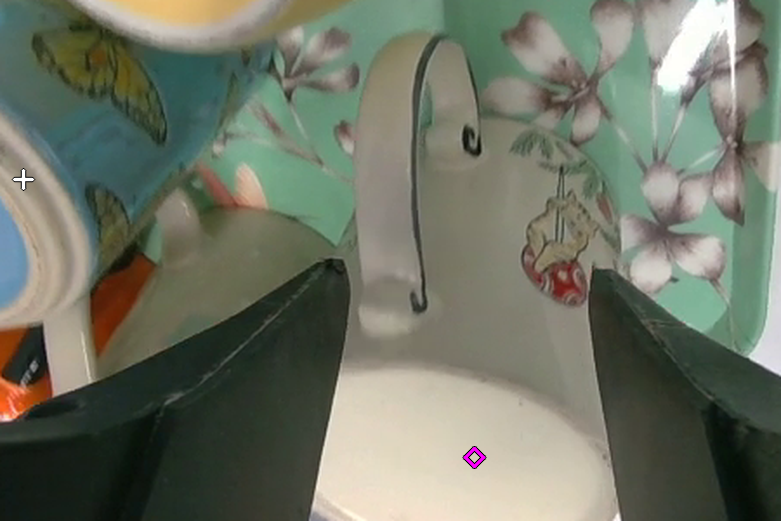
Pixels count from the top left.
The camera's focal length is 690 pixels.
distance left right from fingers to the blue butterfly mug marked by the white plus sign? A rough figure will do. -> left by 9 cm
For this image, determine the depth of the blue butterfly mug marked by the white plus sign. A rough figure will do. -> ~13 cm
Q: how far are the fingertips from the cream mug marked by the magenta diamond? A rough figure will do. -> ~6 cm
